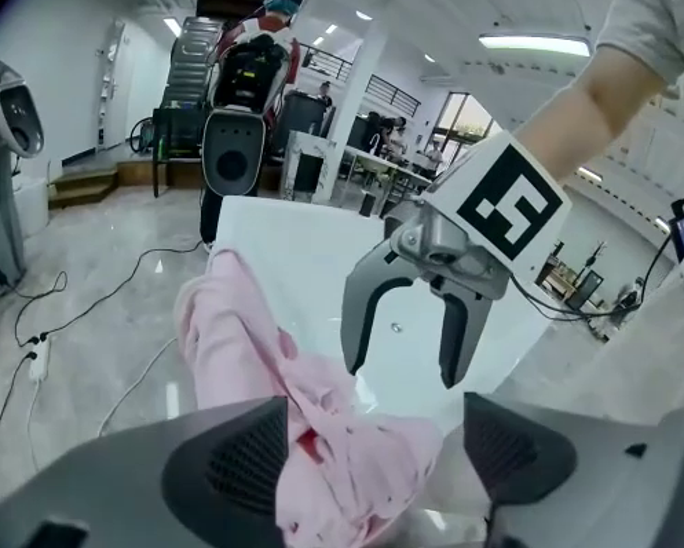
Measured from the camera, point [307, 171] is 232 cm away.
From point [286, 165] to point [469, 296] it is 264 cm.
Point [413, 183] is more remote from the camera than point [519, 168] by 324 cm.
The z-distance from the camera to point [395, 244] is 14 cm.
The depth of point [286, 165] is 233 cm.
